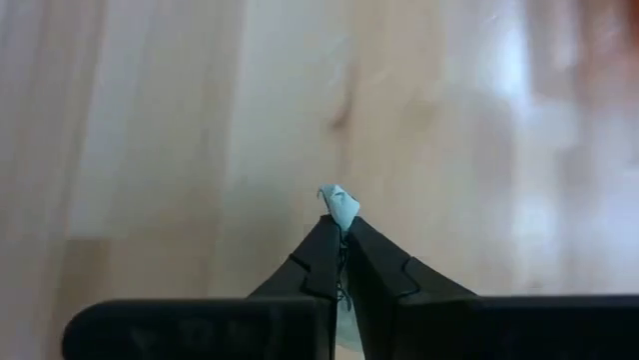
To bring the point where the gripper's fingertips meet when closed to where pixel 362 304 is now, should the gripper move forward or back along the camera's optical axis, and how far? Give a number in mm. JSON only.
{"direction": "back", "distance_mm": 26}

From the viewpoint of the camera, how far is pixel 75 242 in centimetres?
9.4

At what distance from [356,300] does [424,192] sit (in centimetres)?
6.1

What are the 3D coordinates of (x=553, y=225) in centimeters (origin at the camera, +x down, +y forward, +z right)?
(2.3, 15.3, 11.2)

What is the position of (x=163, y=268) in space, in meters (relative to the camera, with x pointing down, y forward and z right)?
(0.028, 0.100, -0.048)

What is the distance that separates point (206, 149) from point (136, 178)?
2.3 cm

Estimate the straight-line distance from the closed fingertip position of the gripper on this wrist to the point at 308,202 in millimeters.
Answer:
19

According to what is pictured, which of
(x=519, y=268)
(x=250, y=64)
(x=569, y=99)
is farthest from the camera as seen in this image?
(x=569, y=99)

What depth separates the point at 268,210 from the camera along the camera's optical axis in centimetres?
11.2

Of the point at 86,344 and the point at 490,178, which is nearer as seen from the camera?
the point at 86,344

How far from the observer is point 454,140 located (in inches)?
5.54

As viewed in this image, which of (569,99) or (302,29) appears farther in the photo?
(569,99)

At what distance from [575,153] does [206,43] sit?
0.591ft

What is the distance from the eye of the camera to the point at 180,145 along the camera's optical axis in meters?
0.11

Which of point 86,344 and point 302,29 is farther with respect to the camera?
point 302,29

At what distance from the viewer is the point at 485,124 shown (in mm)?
147

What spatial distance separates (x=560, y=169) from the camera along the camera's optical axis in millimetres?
159

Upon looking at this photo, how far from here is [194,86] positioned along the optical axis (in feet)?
0.36

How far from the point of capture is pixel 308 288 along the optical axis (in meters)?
0.06

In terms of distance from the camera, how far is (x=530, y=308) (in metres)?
0.04

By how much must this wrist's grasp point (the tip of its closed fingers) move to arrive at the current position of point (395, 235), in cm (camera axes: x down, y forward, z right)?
(0.4, 1.7, 2.0)

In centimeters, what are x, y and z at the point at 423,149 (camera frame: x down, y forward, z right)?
(-1.2, 13.5, 4.4)

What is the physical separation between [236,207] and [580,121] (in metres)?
0.18

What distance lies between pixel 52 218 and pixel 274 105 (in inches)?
2.98

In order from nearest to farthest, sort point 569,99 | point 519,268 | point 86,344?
point 86,344 → point 519,268 → point 569,99

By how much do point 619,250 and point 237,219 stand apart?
7.52 inches

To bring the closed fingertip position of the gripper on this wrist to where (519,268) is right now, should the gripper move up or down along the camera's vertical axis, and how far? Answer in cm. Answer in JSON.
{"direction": "down", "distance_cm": 2.2}
